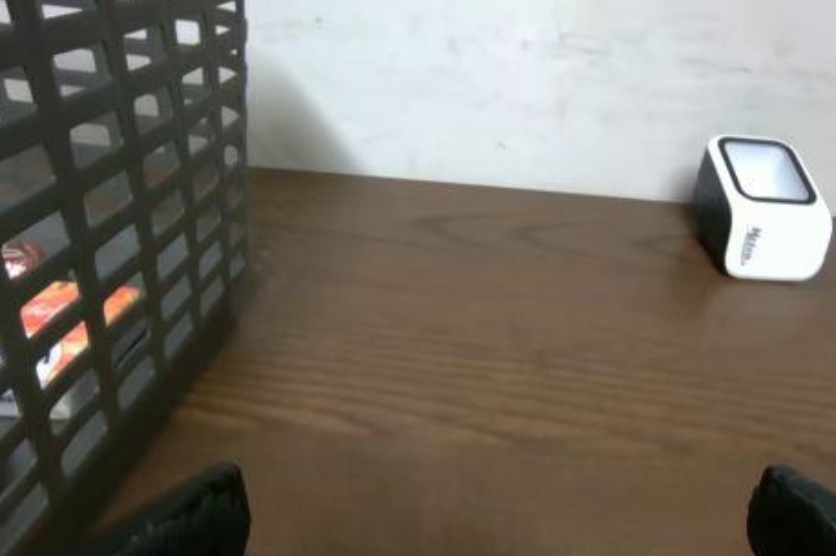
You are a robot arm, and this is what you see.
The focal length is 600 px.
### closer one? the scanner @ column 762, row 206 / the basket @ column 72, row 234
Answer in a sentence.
When the scanner @ column 762, row 206 and the basket @ column 72, row 234 are compared by distance to the camera, the closer is the basket.

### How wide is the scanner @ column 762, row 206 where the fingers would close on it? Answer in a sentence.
From the image, the width of the scanner @ column 762, row 206 is estimated at 12 centimetres.

